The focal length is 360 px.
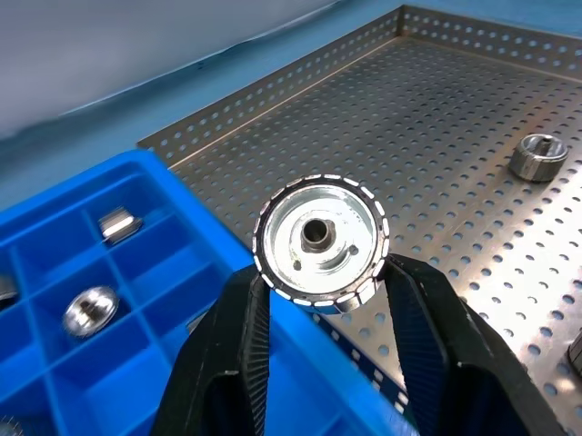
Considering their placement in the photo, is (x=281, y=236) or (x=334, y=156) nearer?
(x=281, y=236)

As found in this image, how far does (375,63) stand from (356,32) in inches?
1.74

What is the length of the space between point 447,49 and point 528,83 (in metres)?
0.12

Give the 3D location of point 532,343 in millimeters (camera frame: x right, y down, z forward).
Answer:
(141, 73, 207)

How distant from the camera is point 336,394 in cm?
14.4

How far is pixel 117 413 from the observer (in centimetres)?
19.9

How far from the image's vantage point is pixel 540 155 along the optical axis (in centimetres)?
28.7

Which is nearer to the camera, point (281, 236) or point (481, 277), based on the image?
point (281, 236)

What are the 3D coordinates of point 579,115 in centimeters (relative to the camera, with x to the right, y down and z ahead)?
(27.6, -10.1, 33.8)

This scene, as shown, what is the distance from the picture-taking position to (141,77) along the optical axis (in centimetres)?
49.3

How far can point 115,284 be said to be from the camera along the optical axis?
0.809 ft

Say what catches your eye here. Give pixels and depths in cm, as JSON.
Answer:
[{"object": "metal rollers", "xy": [320, 242], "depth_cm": 9.8}]

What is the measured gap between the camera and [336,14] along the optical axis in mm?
559

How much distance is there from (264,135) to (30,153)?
25.8cm

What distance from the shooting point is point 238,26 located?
527 millimetres

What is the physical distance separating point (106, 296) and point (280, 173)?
0.590 feet

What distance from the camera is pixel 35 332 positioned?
20.6 cm

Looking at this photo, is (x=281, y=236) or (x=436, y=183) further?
(x=436, y=183)
